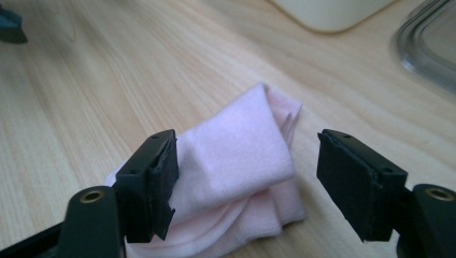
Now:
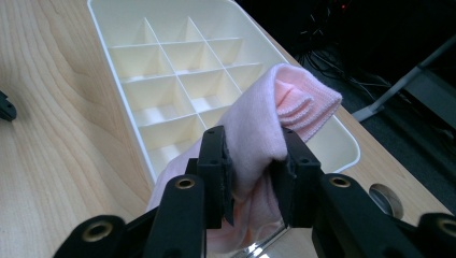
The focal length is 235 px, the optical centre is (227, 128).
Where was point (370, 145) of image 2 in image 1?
out of view
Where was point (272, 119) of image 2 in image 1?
moved
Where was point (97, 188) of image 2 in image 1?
[204, 11]
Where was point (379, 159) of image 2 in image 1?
out of view
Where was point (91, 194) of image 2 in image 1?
[201, 16]
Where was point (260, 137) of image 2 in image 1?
moved
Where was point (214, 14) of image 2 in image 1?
out of view
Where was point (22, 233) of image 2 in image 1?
[150, 54]
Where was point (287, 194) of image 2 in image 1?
on the gripper
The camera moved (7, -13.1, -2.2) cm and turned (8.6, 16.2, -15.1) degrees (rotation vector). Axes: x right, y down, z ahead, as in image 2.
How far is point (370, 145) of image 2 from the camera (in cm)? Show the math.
Same point in image 1: out of view, so can't triangulate
Depth by eye ~ 35.2 cm
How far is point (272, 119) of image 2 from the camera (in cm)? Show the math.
Same point in image 1: it moved, so can't triangulate
Depth by eye ~ 8.2 cm
